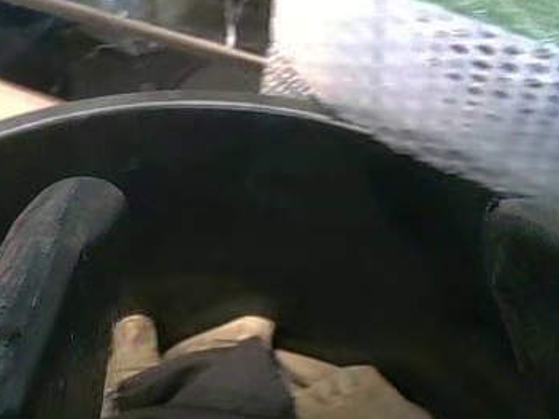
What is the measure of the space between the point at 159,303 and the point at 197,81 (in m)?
0.142

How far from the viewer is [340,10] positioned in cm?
20.4

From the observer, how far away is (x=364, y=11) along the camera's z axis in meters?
0.199

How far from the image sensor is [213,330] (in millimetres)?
318

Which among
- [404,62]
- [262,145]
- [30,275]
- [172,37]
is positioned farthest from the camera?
[172,37]

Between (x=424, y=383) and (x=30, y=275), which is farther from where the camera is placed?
(x=424, y=383)

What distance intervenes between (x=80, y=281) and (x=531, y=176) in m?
0.174

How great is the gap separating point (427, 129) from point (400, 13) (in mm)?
46

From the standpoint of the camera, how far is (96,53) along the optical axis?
0.413 meters

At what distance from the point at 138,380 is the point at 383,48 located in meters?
0.187

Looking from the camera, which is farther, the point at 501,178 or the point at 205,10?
the point at 205,10

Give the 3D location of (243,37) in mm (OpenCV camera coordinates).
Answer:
(-21, -100, 365)

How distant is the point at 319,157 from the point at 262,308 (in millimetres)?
95

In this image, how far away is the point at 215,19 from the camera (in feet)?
1.240

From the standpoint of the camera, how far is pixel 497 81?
0.626ft

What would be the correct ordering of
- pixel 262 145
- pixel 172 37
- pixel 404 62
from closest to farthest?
pixel 404 62 < pixel 262 145 < pixel 172 37

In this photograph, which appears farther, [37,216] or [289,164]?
[289,164]

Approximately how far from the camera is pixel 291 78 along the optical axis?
0.262m

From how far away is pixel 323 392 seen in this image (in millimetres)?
315

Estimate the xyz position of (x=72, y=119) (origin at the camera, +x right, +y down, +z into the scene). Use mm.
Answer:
(-76, -33, 229)

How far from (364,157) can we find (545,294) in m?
0.160

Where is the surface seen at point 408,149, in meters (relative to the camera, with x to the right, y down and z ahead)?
(0.047, -0.022, 0.235)

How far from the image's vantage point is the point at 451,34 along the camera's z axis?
0.613 ft
